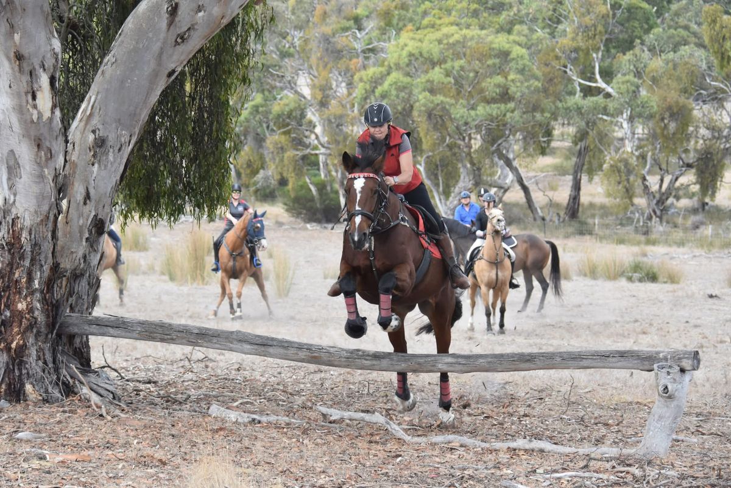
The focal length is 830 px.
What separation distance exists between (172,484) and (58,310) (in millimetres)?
2607

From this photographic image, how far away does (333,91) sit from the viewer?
3909cm

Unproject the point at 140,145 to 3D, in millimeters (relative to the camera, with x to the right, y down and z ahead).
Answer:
(-2303, -1007, 8453)

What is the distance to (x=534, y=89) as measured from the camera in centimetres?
3225

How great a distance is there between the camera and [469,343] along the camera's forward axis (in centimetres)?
1373

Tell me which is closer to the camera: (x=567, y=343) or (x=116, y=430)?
(x=116, y=430)

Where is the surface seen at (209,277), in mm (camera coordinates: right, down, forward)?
(-3803, 823, 20109)

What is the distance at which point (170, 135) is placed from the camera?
8.62m

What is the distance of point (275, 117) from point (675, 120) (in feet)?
59.7

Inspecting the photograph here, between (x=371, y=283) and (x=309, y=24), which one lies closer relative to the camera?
(x=371, y=283)

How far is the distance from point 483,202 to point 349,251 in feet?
27.4

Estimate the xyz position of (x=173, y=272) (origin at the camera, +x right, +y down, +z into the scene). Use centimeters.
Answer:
(-468, 71, 2019)

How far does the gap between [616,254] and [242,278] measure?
13059 mm

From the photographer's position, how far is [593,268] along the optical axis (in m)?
21.9

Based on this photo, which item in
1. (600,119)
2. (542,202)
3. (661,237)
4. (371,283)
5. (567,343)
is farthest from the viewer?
(542,202)

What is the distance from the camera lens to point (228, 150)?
8992 millimetres

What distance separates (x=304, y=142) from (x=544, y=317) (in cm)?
2729

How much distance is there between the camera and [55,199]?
7035mm

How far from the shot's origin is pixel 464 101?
31891mm

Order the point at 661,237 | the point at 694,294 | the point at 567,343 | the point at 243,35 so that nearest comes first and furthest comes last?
the point at 243,35, the point at 567,343, the point at 694,294, the point at 661,237

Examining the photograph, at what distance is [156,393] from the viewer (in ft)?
27.4

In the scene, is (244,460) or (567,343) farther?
(567,343)

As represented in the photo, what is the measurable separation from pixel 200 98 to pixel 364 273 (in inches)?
114
